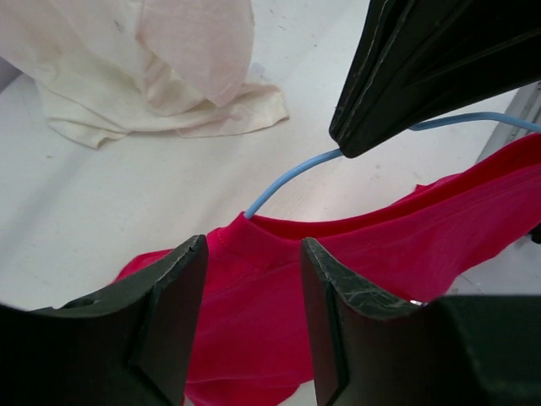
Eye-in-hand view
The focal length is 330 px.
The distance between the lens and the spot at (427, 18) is 93mm.
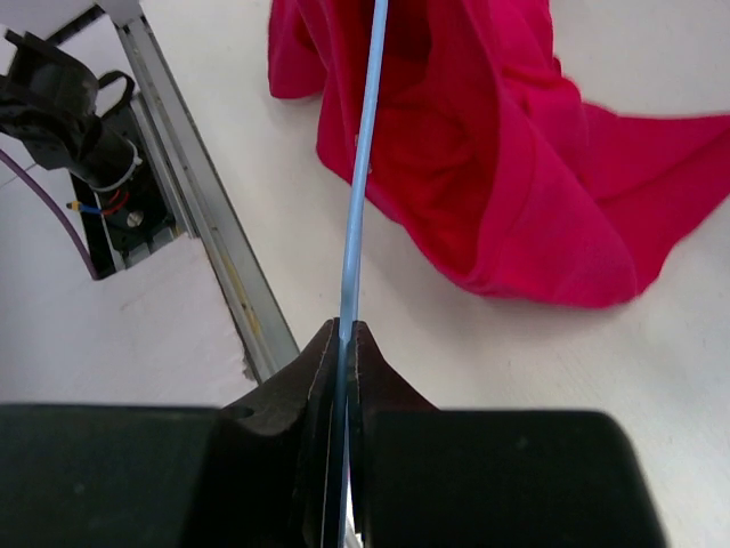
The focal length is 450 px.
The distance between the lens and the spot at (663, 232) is 318mm.
